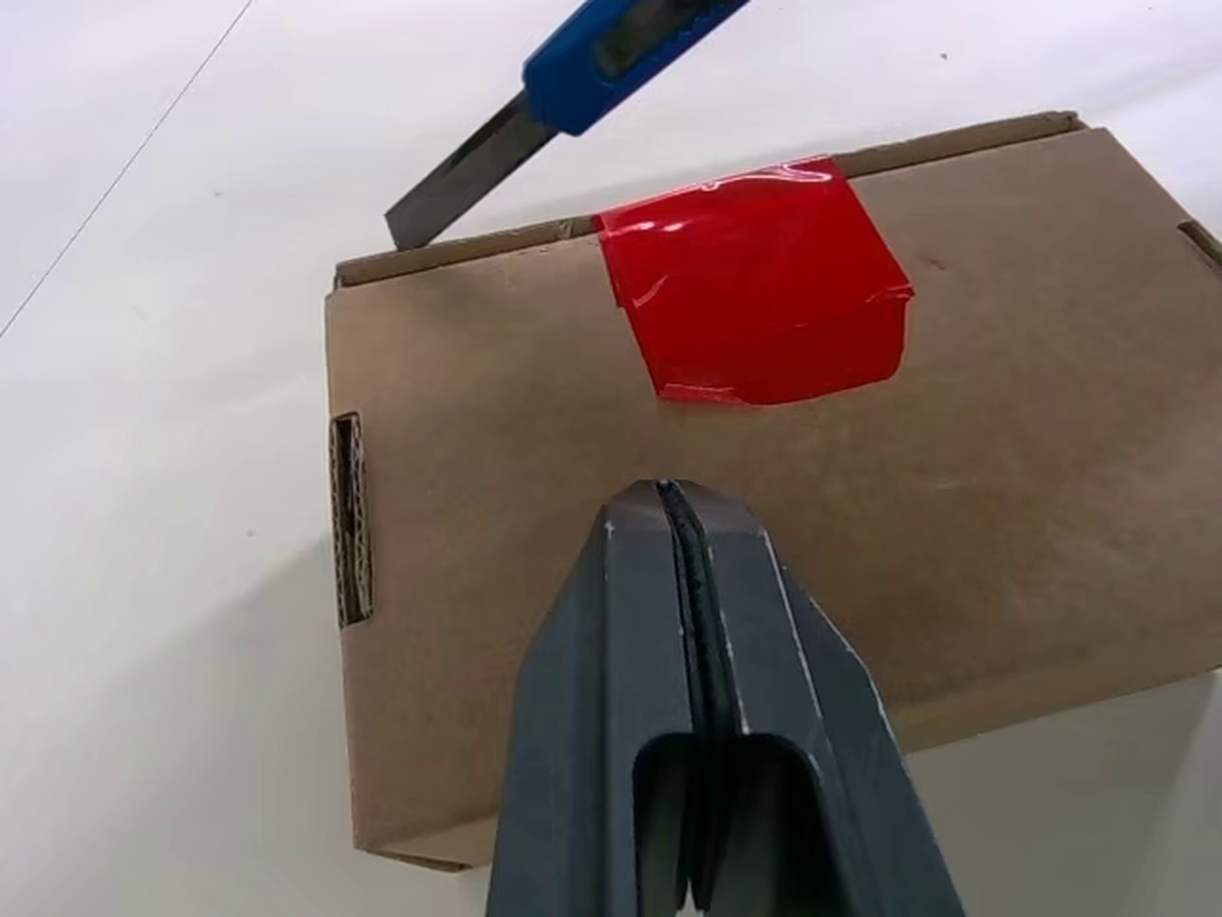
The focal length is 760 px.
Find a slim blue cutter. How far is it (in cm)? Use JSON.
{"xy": [575, 86], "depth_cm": 11.8}
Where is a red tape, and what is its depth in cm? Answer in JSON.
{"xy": [758, 281], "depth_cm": 12.0}
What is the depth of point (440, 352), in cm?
12.6
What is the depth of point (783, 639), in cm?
6.4
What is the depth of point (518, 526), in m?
0.108
